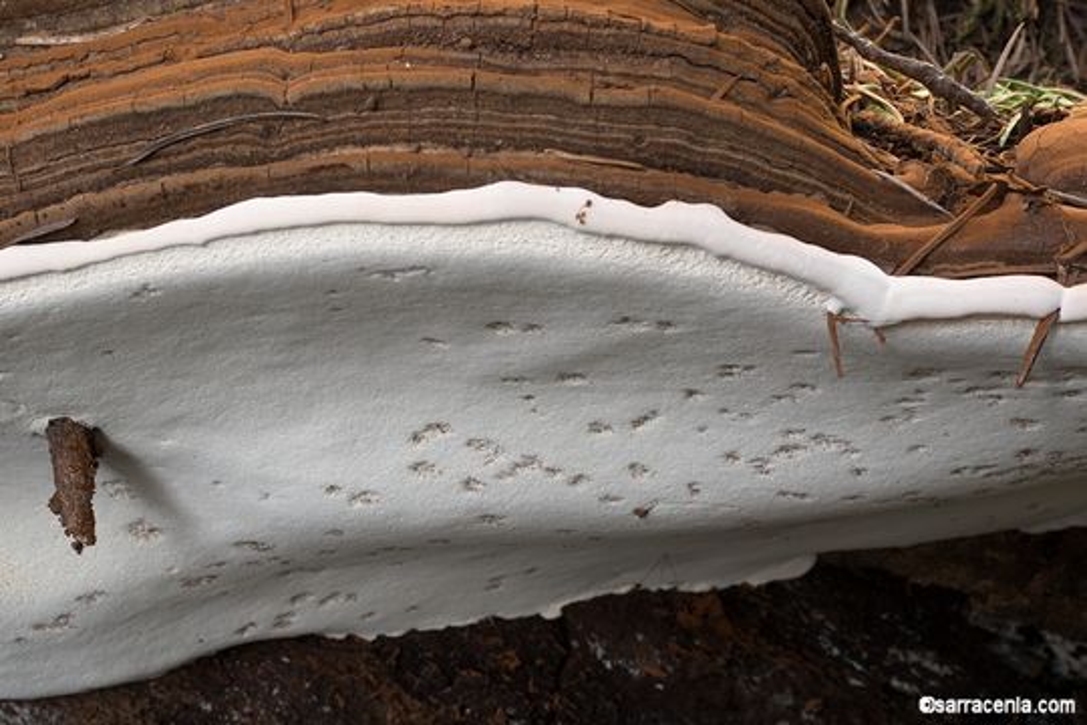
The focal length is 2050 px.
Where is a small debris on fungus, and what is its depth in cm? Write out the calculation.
Pixel: (73, 478)
Opposite edges: (67, 417), (79, 552)
Apparent size = sqrt((79 - 67)^2 + (552 - 417)^2) = 136 px
True size: about 2.7 cm
Depth = focal length * true size / apparent size = 2050 * 2.7 / 136 = 40.7 cm
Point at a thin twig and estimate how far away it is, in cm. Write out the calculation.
Pixel: (218, 127)
Opposite edges: (125, 162), (321, 115)
Apparent size = sqrt((321 - 125)^2 + (162 - 115)^2) = 202 px
True size: about 3.5 cm
Depth = focal length * true size / apparent size = 2050 * 3.5 / 202 = 35.5 cm
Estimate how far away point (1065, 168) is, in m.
0.384
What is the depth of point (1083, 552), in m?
0.562
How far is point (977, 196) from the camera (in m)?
0.381
